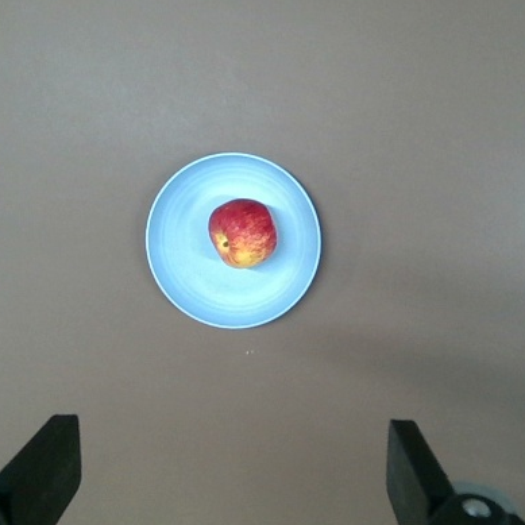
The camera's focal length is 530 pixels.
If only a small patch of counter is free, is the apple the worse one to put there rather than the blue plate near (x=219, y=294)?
no
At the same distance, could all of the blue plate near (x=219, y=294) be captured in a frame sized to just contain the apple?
no
